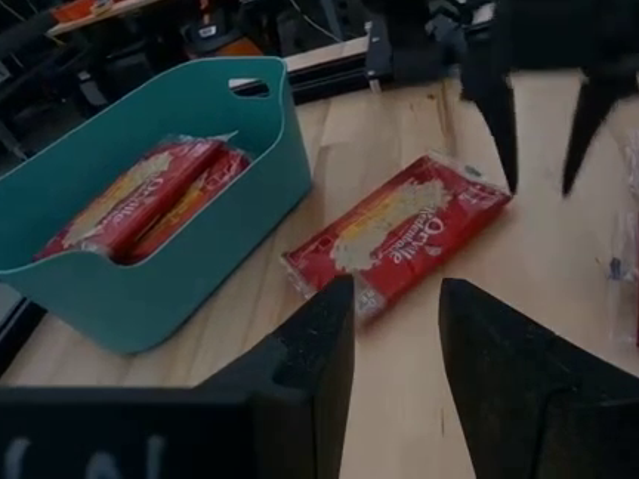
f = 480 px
[request] Splitting the image down the middle, would the right piece hold less or more of the basket at (126,303) than the left piece?
[reply] less
[request] Suppose a half-photo thumbnail must exclude the basket at (126,303). Which half, right or left, should it show?
[reply] right
